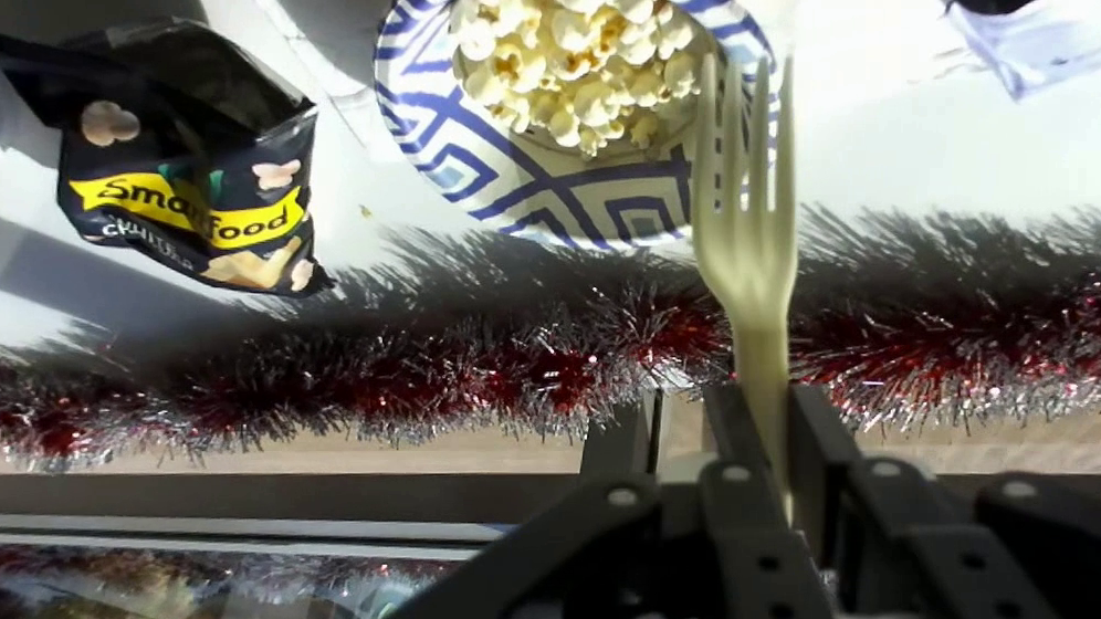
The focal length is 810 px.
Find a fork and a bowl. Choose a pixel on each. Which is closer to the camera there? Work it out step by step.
Fork: at (752, 270), depth ≈ 16.9 cm
Bowl: at (542, 187), depth ≈ 35.6 cm
Comparison: 16.9 < 35.6
Closer: fork
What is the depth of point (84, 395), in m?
0.653
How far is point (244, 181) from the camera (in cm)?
32.4
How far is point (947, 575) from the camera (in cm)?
9.5
